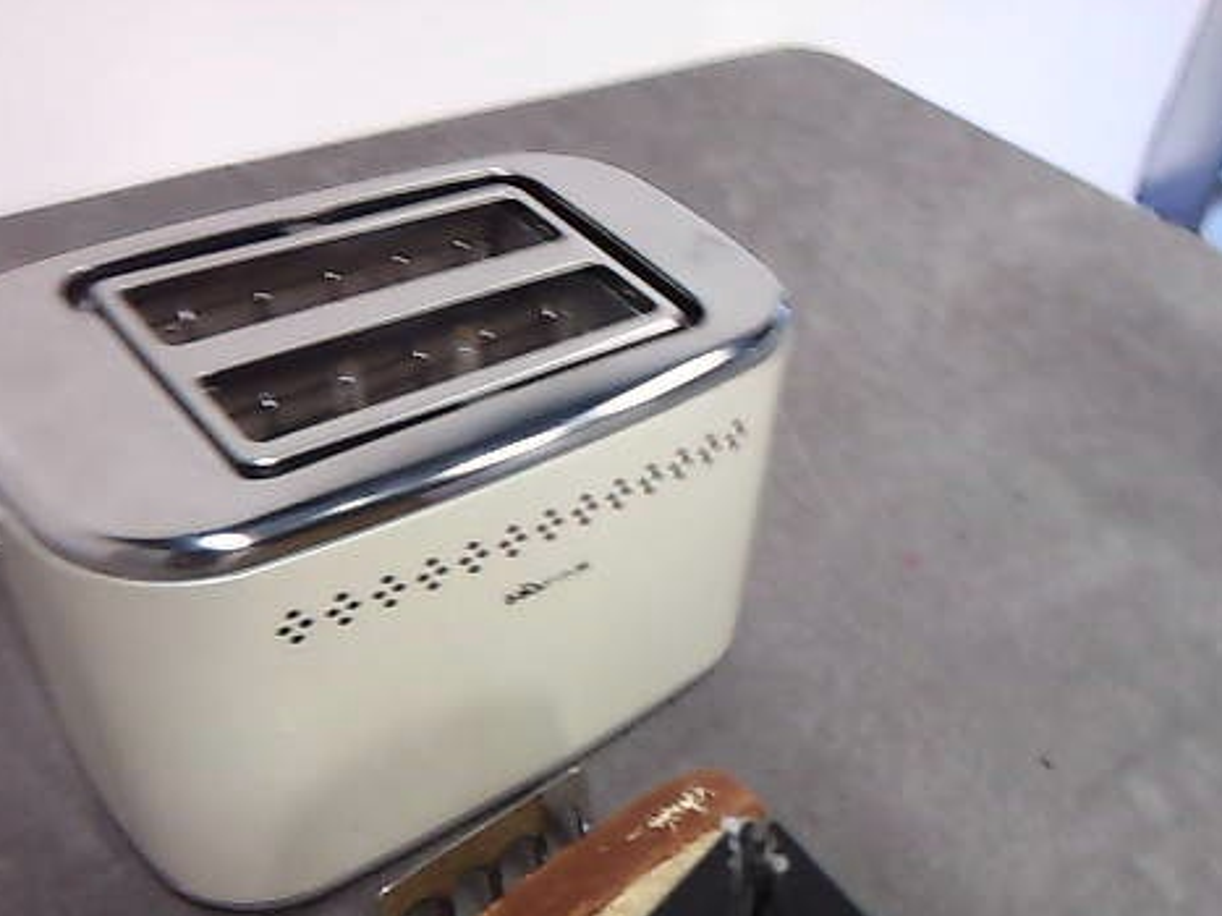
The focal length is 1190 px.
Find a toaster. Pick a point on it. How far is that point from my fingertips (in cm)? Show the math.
Where the fingertips would meet: pixel (754, 864), depth ≈ 13.3 cm
Toaster: pixel (365, 480), depth ≈ 31.0 cm
Ahead = object depth − fingertip depth = 31.0 − 13.3 = 17.7 cm
Right of the fingertips ≈ -10.1 cm
Down from the fingertips ≈ -6.4 cm
Distance = √(ahead² + right² + down²) = √(17.7² + (-10.1)² + (-6.4)²) = 21.4 cm
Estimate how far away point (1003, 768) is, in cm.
50.8
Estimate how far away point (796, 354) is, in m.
0.716
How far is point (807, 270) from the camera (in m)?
0.791
